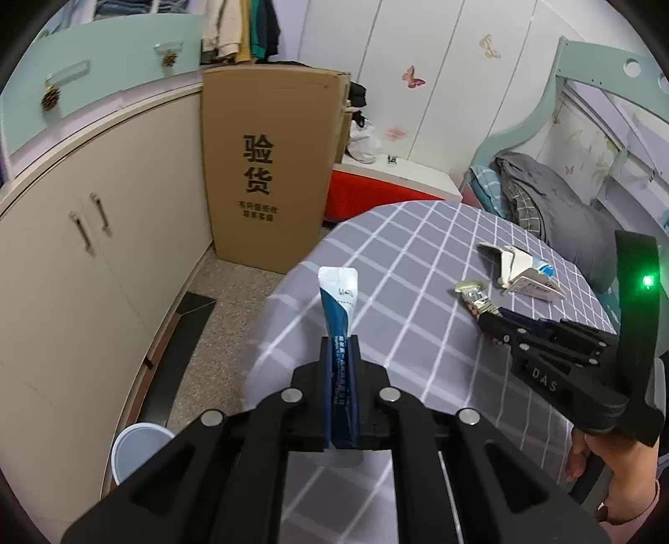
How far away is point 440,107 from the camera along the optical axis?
1073 millimetres

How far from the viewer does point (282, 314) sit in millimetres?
174

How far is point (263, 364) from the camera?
5.80 inches

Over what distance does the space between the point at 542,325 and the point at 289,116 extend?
0.757 m

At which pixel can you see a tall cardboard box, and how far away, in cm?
(268, 168), 76.3 cm

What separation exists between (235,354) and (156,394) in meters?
0.338

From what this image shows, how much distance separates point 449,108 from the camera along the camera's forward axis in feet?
3.505

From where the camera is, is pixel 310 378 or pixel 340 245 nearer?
pixel 310 378

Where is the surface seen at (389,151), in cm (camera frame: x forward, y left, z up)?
(132.4, -30.0, 73.2)

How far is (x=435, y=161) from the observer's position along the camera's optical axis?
1.316 m

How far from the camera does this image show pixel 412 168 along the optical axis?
126.4 centimetres

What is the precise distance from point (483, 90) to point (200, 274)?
1.710 m

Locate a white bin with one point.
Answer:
[138, 448]

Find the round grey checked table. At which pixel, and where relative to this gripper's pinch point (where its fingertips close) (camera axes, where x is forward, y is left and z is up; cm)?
[418, 243], offset (12.9, -8.6, 7.3)

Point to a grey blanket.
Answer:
(556, 209)

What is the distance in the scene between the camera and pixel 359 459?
0.385 feet

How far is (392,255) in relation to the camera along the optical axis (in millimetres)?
237

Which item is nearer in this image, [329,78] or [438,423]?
[438,423]

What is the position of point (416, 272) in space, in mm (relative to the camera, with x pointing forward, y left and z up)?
(228, -73, 7)

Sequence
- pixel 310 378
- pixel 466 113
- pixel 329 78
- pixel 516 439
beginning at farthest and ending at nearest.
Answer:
pixel 466 113
pixel 329 78
pixel 516 439
pixel 310 378

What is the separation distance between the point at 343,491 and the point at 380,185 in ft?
3.879
